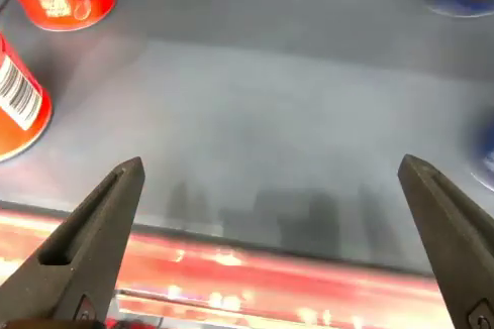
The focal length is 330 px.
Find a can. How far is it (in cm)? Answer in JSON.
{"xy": [59, 14], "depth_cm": 24.0}
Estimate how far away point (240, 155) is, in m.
0.20
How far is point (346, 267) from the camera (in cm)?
17.6
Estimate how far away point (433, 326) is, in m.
0.17
